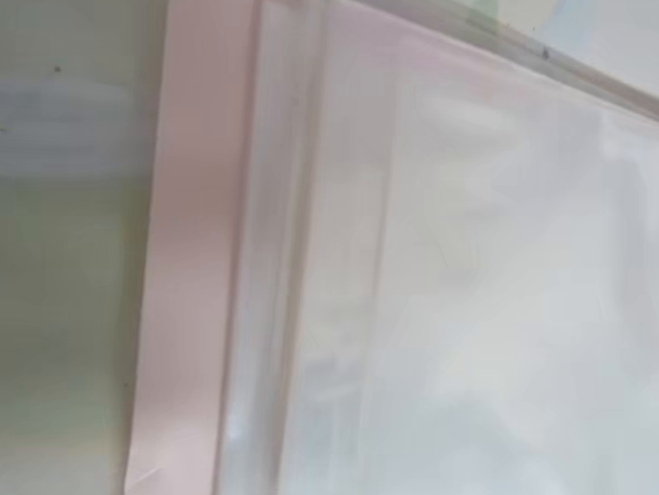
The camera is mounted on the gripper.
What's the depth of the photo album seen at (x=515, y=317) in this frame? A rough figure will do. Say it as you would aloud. sixteen centimetres
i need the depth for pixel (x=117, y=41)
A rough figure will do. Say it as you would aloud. fourteen centimetres
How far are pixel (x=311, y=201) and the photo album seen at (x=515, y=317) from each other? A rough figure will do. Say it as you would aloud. seven centimetres
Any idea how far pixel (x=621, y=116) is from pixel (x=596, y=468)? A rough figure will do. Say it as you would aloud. twelve centimetres
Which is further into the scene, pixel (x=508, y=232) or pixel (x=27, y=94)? pixel (x=508, y=232)
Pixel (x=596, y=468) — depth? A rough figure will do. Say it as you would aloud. seventeen centimetres
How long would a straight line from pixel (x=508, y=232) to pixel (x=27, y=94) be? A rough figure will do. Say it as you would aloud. twelve centimetres
